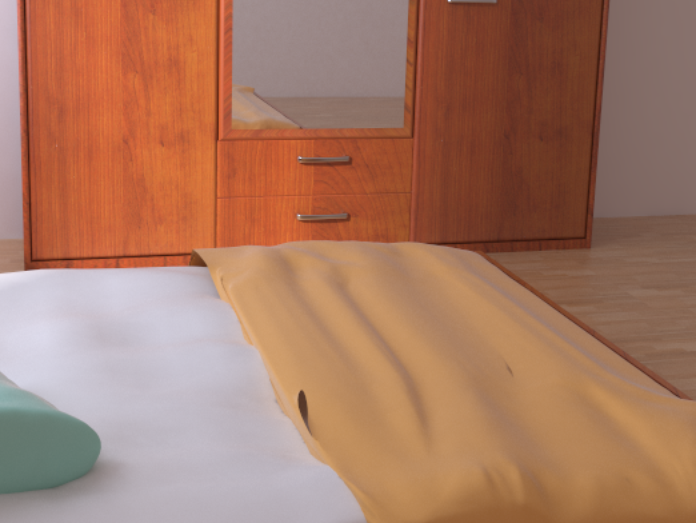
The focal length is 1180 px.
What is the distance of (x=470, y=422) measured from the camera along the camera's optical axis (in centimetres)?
191

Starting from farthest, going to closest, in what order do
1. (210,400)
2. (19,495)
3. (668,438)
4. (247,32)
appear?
1. (247,32)
2. (210,400)
3. (668,438)
4. (19,495)

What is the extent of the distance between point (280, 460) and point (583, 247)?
8.98 ft

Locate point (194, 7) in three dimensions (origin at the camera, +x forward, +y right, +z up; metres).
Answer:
(3.77, -0.49, 0.81)

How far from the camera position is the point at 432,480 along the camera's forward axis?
1720 millimetres

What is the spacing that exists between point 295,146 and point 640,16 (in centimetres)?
164

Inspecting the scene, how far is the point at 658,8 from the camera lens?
4.70 meters

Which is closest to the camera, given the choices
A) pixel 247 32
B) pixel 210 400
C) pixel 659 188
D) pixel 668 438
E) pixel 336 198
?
pixel 668 438

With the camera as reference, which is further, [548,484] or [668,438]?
[668,438]

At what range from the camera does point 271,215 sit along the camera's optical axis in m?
4.03

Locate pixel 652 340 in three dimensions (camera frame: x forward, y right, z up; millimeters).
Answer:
(3385, 877, -228)

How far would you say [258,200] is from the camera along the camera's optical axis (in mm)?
4006

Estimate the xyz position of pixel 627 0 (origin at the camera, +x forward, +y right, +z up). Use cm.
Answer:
(466, 112, 105)

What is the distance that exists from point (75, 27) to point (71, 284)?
1.28 metres

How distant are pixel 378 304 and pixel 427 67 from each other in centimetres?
170

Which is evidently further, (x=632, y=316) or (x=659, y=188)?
(x=659, y=188)

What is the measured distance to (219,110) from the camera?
3890 millimetres

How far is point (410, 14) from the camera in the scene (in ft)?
13.0

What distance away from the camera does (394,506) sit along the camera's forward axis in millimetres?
1676

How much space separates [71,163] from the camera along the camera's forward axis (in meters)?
3.81

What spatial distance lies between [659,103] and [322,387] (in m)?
3.19

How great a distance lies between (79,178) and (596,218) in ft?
7.11
